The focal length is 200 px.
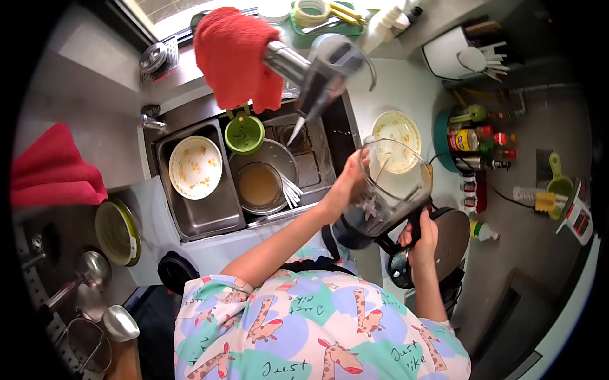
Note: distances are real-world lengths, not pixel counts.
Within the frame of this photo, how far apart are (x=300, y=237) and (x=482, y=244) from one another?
1.336 meters

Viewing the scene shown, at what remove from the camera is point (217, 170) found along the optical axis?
0.583m

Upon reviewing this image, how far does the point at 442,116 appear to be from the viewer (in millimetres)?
572

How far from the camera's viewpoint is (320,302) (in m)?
0.250

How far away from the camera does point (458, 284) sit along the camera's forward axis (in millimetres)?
730

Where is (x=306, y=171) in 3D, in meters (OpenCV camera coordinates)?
(-0.012, -0.071, 0.774)

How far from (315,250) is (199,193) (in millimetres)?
416

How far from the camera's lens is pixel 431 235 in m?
0.293

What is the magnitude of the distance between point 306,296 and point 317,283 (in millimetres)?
42

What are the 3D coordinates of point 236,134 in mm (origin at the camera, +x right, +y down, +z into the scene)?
(-245, -183, 603)

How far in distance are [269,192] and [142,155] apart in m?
0.472

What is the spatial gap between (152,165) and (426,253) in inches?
30.17

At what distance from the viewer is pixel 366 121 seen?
0.601 metres

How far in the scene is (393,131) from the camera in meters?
0.589

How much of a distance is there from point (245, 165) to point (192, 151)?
198mm

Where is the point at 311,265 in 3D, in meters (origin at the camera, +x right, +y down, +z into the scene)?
(0.006, 0.174, 0.422)

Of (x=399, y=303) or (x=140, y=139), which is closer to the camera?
(x=399, y=303)

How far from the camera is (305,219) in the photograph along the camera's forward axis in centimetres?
34.8

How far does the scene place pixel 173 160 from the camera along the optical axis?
1.783ft
